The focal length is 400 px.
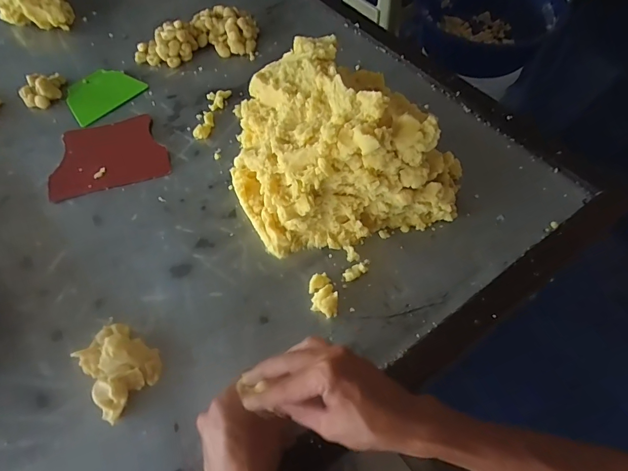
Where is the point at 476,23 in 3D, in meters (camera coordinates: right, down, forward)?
(0.536, -0.702, 1.322)

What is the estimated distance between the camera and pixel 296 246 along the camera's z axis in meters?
0.520

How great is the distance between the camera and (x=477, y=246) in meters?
0.511

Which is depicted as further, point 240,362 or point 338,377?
point 240,362

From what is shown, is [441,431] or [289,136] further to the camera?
[289,136]

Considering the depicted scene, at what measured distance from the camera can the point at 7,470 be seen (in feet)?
1.323

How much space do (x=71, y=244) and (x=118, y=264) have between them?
0.081 metres

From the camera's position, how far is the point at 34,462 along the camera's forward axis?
0.405 meters

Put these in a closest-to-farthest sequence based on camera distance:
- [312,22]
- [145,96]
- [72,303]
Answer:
1. [72,303]
2. [145,96]
3. [312,22]

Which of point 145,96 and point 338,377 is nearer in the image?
point 338,377

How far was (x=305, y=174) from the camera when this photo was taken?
0.457 meters

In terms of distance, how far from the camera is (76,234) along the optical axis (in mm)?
542

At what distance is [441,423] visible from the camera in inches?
12.50

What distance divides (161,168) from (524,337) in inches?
46.11

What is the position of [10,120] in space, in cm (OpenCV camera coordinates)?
(-50.5, -19.2, 66.6)

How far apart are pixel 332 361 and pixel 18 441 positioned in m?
0.353

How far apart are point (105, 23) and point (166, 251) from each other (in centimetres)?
57.4

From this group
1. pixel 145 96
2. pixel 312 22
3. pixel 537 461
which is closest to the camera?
pixel 537 461

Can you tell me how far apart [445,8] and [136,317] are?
1316 millimetres

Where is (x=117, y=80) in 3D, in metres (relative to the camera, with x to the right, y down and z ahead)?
(-0.338, -0.267, 0.690)

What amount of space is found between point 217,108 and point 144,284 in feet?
1.030

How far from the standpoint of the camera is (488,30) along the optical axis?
50.01 inches

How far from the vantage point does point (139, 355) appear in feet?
1.441
